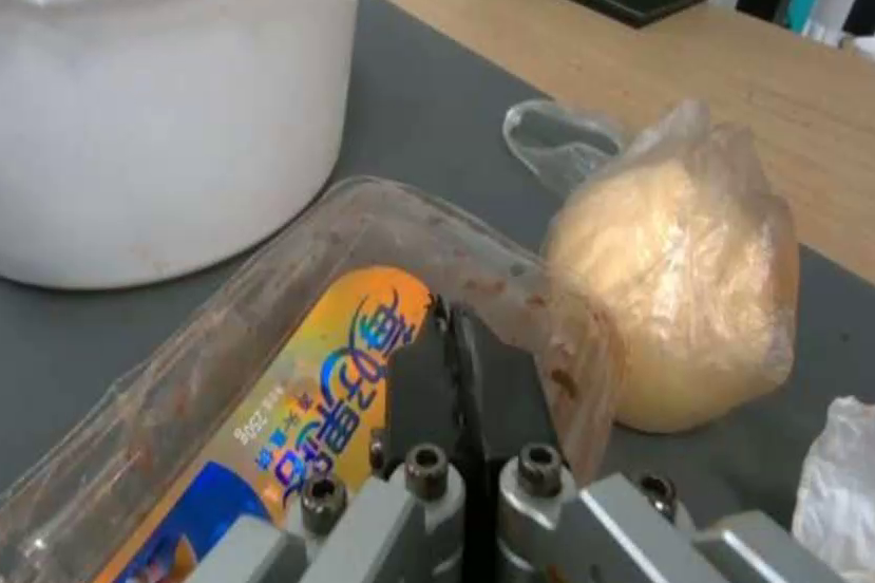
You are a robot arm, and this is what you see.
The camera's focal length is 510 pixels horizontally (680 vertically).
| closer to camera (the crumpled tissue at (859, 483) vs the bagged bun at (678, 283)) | the crumpled tissue |
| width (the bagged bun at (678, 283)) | 65mm |
